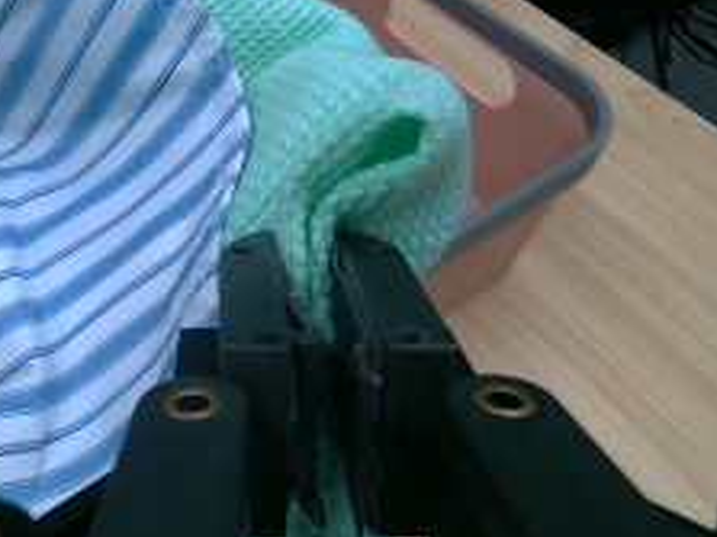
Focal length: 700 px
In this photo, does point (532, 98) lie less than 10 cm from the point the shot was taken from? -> no
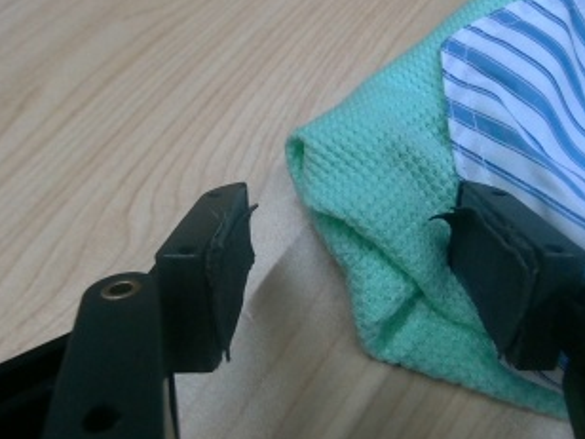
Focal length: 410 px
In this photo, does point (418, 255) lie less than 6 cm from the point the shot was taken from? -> no
